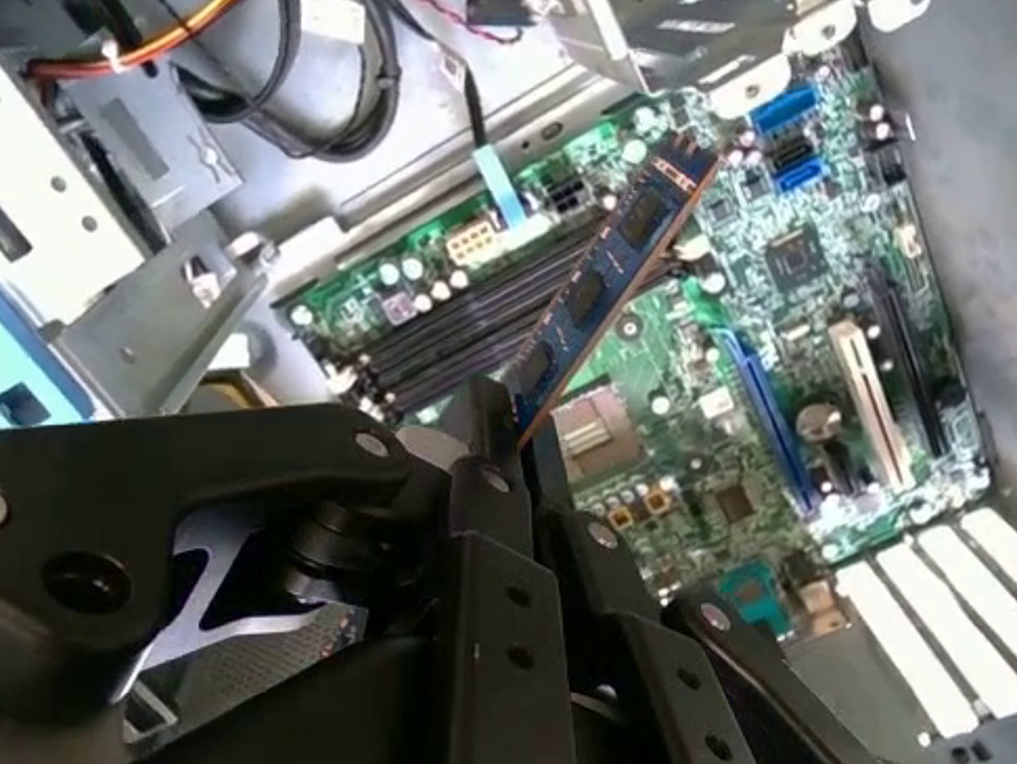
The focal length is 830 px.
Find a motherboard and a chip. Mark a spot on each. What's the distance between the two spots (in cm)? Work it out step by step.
Motherboard: at (771, 417), depth ≈ 36.4 cm
Chip: at (794, 258), depth ≈ 33.8 cm
Offset across the image ≈ 6.4 cm
Depth offset = 36.4 - 33.8 = 2.6 cm
Total distance = √(offset across the image² + depth offset²) = √(6.4² + 2.6²) = 6.9 cm
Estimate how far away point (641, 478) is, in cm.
38.7
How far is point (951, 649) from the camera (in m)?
0.344
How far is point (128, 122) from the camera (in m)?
0.274
